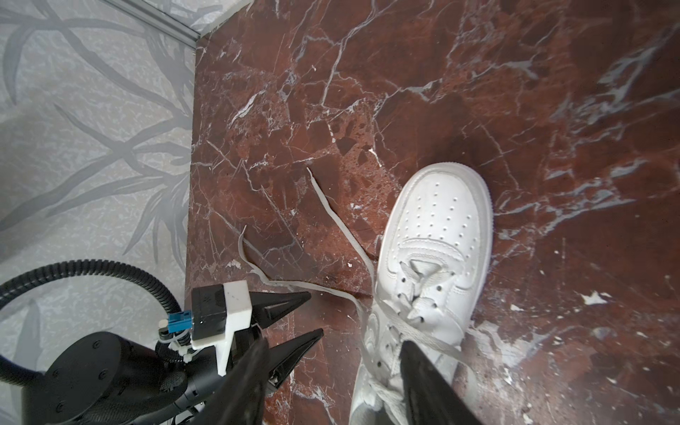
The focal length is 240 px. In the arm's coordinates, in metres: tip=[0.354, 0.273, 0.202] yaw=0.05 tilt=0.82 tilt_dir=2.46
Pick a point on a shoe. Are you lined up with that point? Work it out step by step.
Shoe: pixel (437, 239)
Going straight down, the gripper lands at: (421, 289)
Gap right in the image ≈ 0.009 m
Gap up in the image ≈ 0.036 m
Image right, in the arm's axes = (cos(yaw), sin(yaw)) = (cos(0.05), sin(0.05)) = (0.999, 0.050)
Image up, in the arm's axes = (-sin(yaw), cos(yaw)) = (-0.050, 0.999)
Move = gap right · image right + gap up · image up = 0.009 · (0.999, 0.050) + 0.036 · (-0.050, 0.999) = (0.007, 0.036) m
Target = tip + move = (0.354, 0.273) + (0.007, 0.036) = (0.361, 0.309) m
Length of the move = √(0.007² + 0.036²) = 0.037 m
Lined up (within 0.02 m)? 0.037 ≥ 0.02, so no
